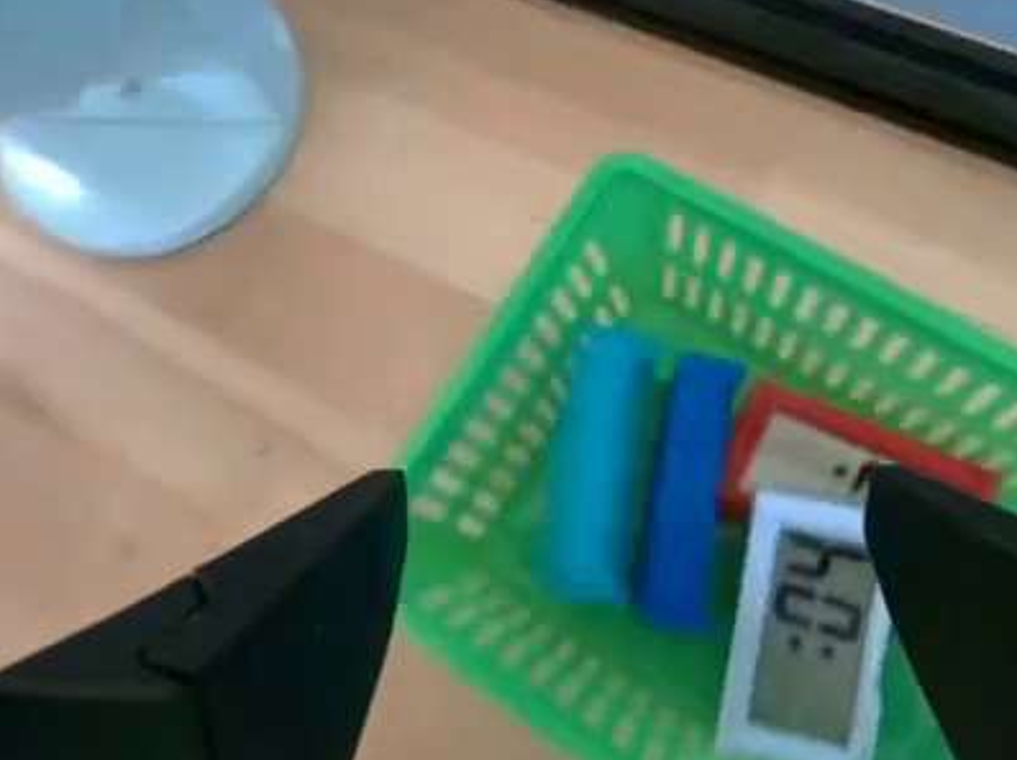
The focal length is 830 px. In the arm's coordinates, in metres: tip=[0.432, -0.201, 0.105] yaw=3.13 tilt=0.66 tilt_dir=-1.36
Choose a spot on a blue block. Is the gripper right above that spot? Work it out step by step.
Blue block: pixel (677, 584)
Spot straight below the gripper: (675, 545)
Offset right in the image: about 0.000 m
Offset up in the image: about -0.008 m
Image right, in the arm's axes = (cos(yaw), sin(yaw)) = (cos(3.13), sin(3.13)) = (-1.000, 0.012)
Image up, in the arm's axes = (-sin(yaw), cos(yaw)) = (-0.012, -1.000)
Move = offset right * image right + offset up * image up = 0.000 * (-1.000, 0.012) + (-0.008) * (-0.012, -1.000) = (0.000, 0.008) m
New position = tip + move = (0.432, -0.201) + (0.000, 0.008) = (0.432, -0.193) m
Distance to move = sqrt(0.000^2 + 0.008^2) = 0.008 m
Lined up (within 0.02 m)? 0.008 < 0.02, so yes
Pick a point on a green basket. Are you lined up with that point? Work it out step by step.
Green basket: pixel (664, 262)
Spot straight below the gripper: (675, 545)
Offset right in the image: about -0.001 m
Offset up in the image: about 0.070 m
Image right, in the arm's axes = (cos(yaw), sin(yaw)) = (cos(3.13), sin(3.13)) = (-1.000, 0.012)
Image up, in the arm's axes = (-sin(yaw), cos(yaw)) = (-0.012, -1.000)
Move = offset right * image right + offset up * image up = -0.001 * (-1.000, 0.012) + 0.070 * (-0.012, -1.000) = (0.000, -0.070) m
New position = tip + move = (0.432, -0.201) + (0.000, -0.070) = (0.432, -0.271) m
Distance to move = sqrt(0.000^2 + (-0.070)^2) = 0.070 m
Lined up (within 0.02 m)? 0.070 >= 0.02, so no
